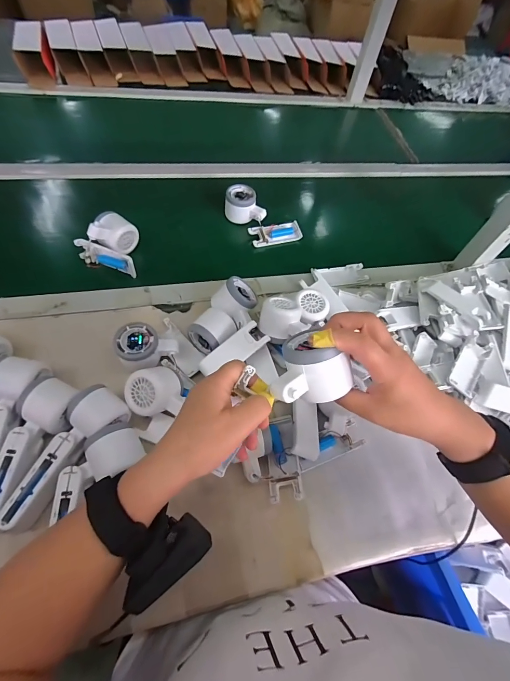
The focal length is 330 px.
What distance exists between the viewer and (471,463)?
289 mm

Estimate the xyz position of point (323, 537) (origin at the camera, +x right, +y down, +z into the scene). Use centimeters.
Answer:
(8.2, 23.6, 39.4)

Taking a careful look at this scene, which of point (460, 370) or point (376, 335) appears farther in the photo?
point (460, 370)

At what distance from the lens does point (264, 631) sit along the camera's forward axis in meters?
0.242

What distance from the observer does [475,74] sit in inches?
40.43

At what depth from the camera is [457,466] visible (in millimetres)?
299

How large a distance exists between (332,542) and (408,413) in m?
0.213

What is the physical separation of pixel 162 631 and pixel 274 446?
25.2 cm

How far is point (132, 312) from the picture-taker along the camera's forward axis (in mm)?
518

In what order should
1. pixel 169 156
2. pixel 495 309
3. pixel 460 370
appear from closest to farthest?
pixel 460 370
pixel 495 309
pixel 169 156

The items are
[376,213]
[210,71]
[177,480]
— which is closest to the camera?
[177,480]

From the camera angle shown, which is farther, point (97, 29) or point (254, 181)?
point (97, 29)

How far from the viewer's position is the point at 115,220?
0.543 m

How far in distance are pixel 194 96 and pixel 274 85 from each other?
0.753ft

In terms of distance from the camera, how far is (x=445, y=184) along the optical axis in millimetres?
721

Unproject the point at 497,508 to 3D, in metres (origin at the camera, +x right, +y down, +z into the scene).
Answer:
(0.224, 0.155, 0.304)

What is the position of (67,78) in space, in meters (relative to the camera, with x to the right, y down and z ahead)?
(-0.461, -0.643, 0.807)

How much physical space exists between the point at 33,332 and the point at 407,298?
592 millimetres

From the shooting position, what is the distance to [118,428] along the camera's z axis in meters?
0.406

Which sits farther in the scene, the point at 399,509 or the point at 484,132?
the point at 484,132

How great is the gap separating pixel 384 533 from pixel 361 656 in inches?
7.96

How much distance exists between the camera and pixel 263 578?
372 millimetres

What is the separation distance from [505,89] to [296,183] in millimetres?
875
